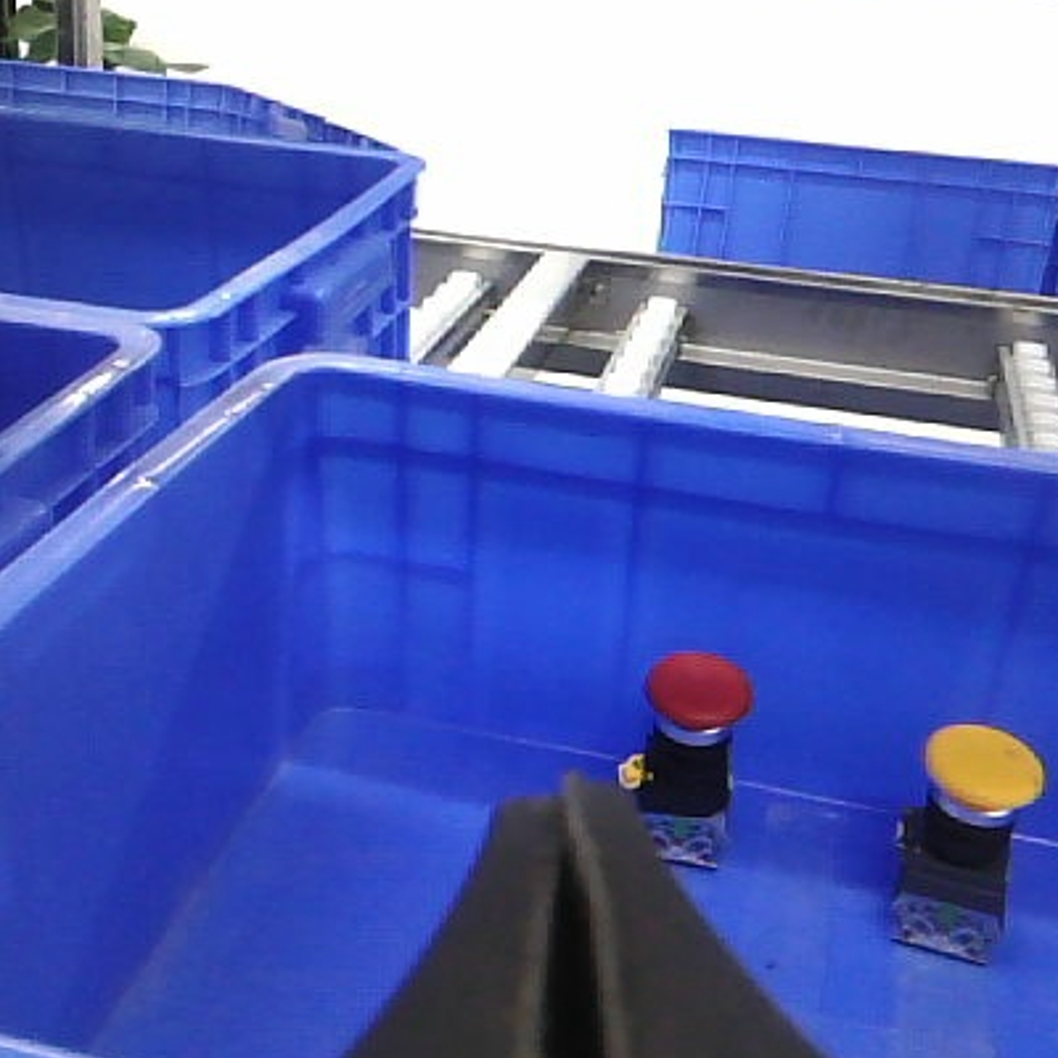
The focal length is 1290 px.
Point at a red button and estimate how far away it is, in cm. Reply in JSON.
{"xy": [702, 694], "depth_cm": 44.6}
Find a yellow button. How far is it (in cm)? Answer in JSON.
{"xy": [985, 768], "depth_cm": 41.8}
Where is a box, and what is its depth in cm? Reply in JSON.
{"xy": [80, 892], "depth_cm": 37.8}
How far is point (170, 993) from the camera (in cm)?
41.5
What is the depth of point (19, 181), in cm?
81.3
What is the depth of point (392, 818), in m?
0.49
